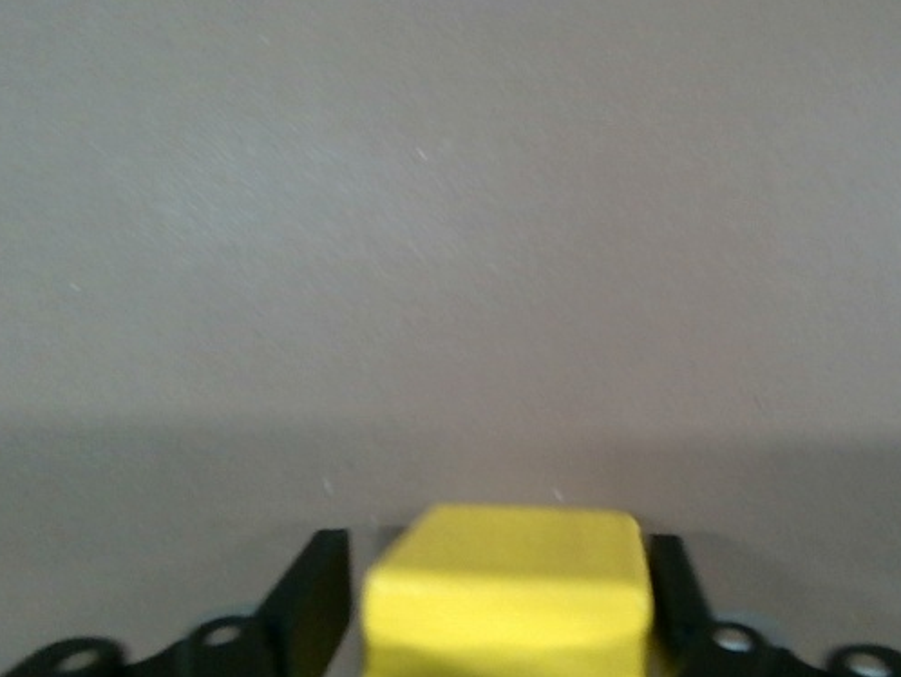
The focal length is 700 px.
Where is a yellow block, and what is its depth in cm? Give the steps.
Position in the image: (511, 616)
Edges: (364, 624), (650, 624)
Apparent size = 650 - 364 = 286 px
Physical size ~ 4.7 cm
Depth = focal length * physical size / apparent size = 700 * 4.7 / 286 = 11.5 cm
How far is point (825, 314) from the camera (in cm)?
16.1
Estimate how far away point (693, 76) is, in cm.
16.4
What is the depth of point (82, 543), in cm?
17.5
